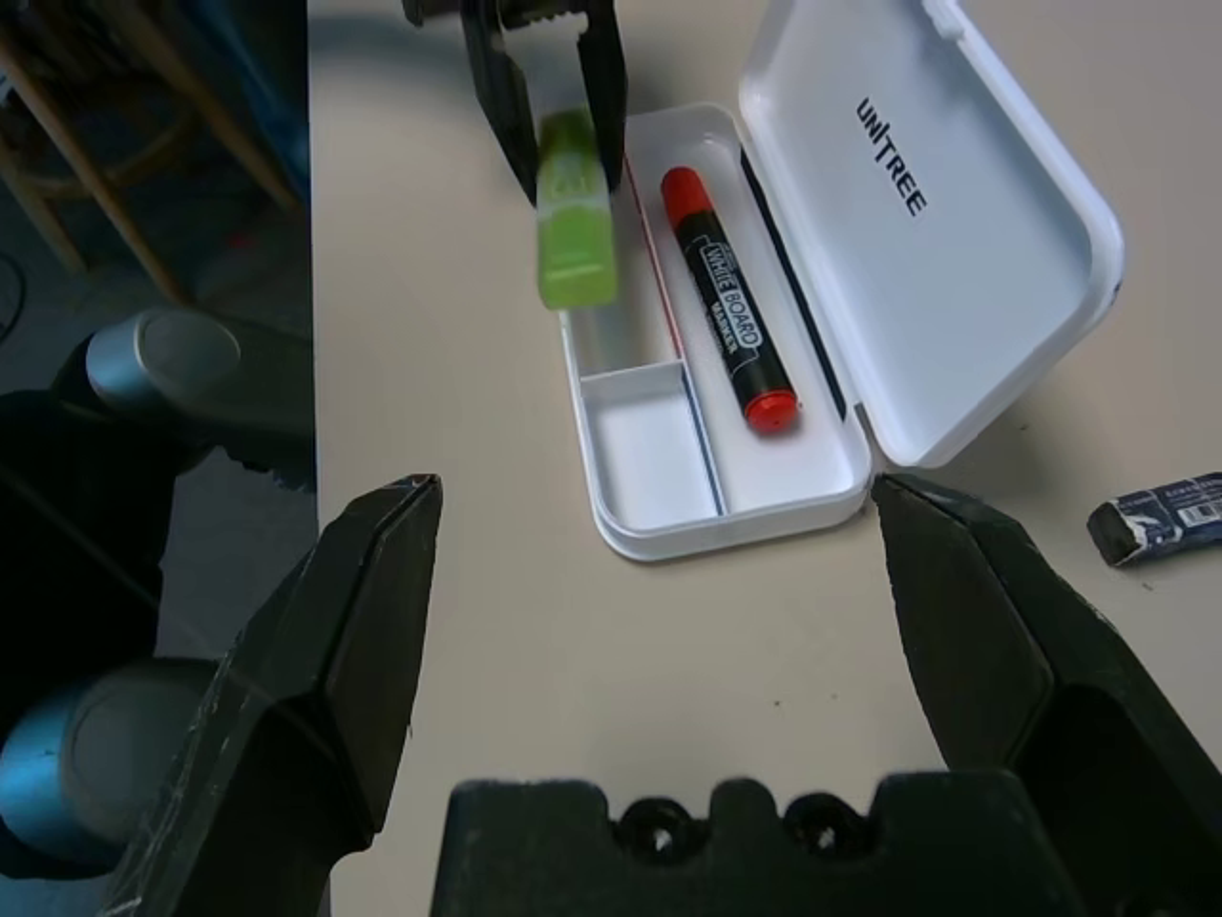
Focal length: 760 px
Can you estimate how wide the marker located at <766, 392> actually is?
[A] 1.7 cm [B] 2.8 cm
A
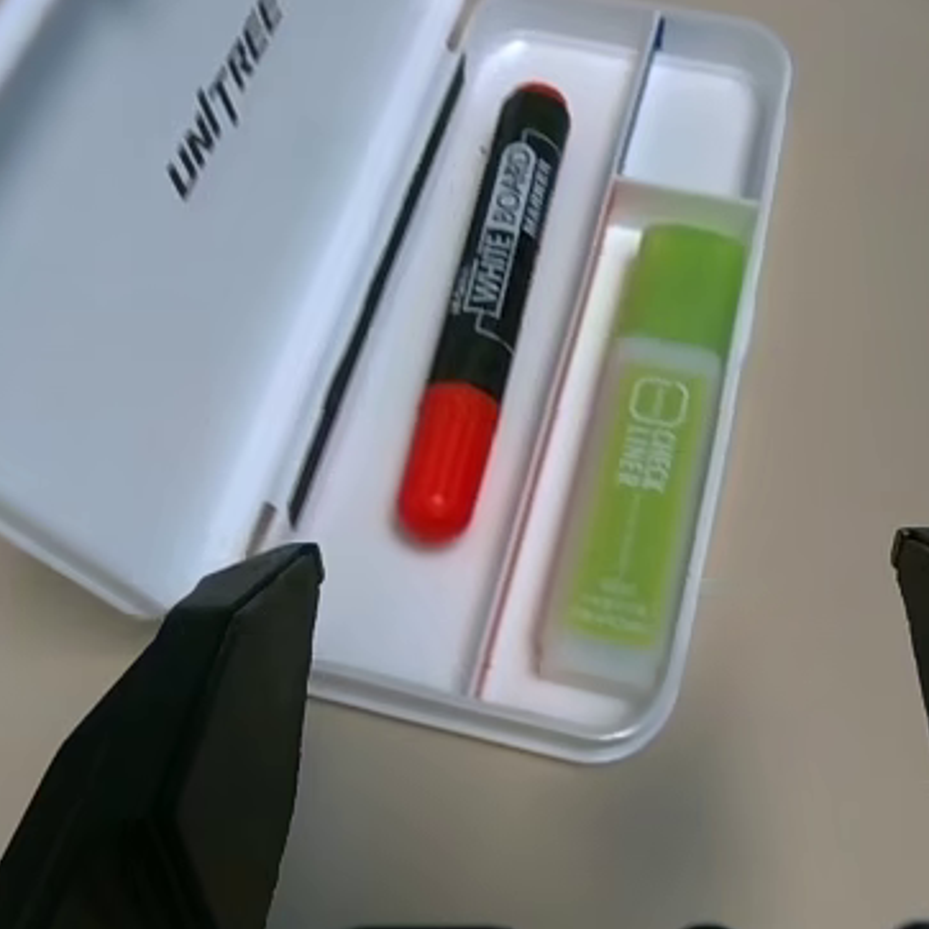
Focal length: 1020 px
Can you estimate how wide the red marker located at <456, 428> actually is in centimetres?
1.6 cm.
